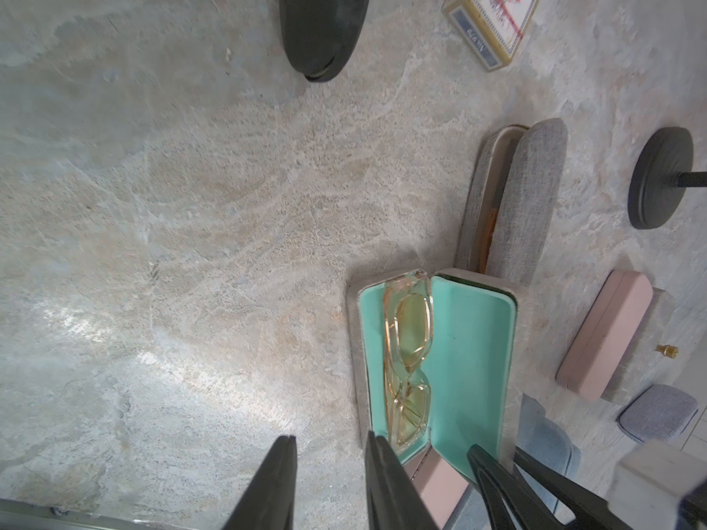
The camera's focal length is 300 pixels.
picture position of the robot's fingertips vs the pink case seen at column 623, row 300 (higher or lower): lower
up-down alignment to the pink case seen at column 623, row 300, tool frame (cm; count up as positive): -9.9
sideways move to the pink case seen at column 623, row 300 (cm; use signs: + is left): -35.8
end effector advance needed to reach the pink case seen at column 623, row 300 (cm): 25.0
